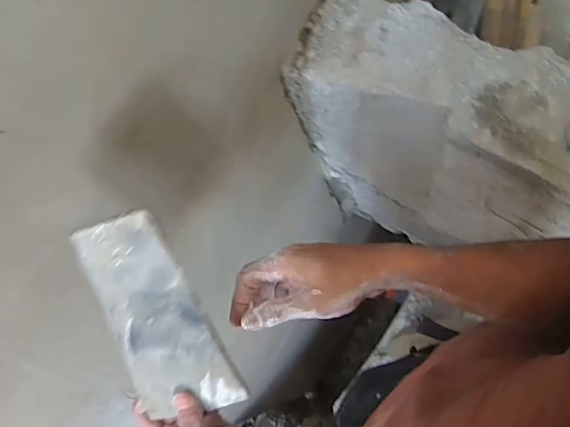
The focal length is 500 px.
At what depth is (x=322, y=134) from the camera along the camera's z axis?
2.809 feet

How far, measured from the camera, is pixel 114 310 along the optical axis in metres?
0.38

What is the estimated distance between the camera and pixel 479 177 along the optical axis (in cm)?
69.7

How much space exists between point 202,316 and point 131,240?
0.09m

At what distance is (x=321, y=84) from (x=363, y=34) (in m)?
0.10

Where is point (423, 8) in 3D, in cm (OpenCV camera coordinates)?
(22.1, -28.9, 68.2)

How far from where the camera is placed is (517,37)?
131.3cm

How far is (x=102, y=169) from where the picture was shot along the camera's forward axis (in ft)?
1.43

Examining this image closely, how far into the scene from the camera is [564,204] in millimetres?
631

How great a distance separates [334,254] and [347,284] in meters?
0.03

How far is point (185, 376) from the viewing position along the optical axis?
411mm

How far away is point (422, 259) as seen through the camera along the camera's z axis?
425 millimetres

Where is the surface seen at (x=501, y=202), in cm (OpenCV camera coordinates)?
(33.5, -0.7, 71.3)

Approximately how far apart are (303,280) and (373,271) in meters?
0.06

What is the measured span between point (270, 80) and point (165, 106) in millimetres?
209

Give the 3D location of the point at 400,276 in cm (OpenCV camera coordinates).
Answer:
(10.2, 5.5, 42.6)

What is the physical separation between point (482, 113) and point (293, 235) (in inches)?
20.56

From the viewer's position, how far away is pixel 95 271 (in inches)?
14.42
